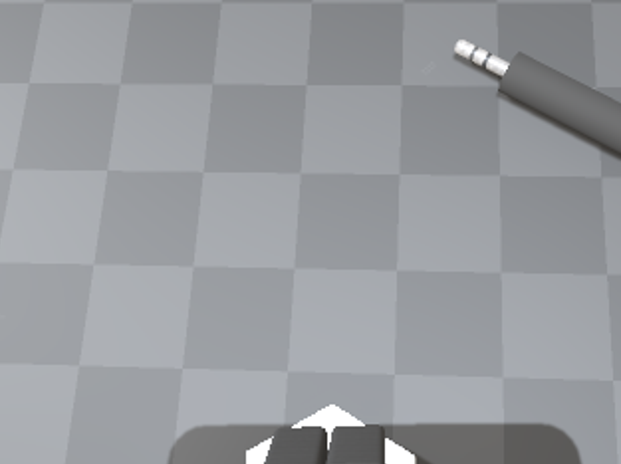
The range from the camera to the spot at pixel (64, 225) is 22.2 cm.
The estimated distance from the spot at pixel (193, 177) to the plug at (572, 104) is 8.8 cm.
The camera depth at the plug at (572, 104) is 20.6 cm.
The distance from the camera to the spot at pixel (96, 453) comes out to 20.4 cm.
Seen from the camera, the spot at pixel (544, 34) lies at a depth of 22.3 cm.
